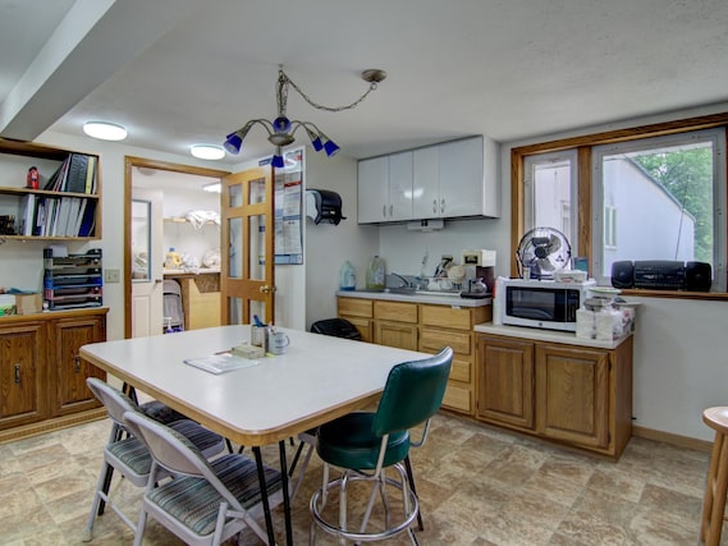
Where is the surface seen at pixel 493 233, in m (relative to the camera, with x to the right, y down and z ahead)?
(1.10, -0.34, 3.69)

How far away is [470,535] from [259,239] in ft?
9.58

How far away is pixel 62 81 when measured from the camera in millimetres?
2004

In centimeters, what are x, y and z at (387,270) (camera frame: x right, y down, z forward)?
(23, -3, 442)

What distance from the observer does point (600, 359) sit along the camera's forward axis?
2.61m

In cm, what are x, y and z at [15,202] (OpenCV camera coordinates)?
(-258, -52, 316)

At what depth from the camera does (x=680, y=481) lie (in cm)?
242

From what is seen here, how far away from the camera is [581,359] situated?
2681 millimetres

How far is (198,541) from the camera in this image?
1309 mm

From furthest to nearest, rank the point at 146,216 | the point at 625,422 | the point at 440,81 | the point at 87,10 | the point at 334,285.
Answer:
the point at 146,216 → the point at 334,285 → the point at 625,422 → the point at 440,81 → the point at 87,10

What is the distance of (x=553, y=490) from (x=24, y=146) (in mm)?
4069

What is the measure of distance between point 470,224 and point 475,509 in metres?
2.36

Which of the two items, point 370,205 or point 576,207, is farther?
point 370,205

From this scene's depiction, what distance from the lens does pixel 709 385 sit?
2782mm

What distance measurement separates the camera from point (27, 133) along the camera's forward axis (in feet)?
9.28

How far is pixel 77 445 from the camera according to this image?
2806mm

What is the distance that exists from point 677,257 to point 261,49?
117 inches

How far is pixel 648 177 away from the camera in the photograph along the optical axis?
3.14 meters

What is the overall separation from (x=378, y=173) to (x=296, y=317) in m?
1.56

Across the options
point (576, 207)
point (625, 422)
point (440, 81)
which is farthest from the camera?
point (576, 207)

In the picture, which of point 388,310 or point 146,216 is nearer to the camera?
point 388,310

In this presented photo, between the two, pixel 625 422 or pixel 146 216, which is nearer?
pixel 625 422

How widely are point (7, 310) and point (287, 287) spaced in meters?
2.03
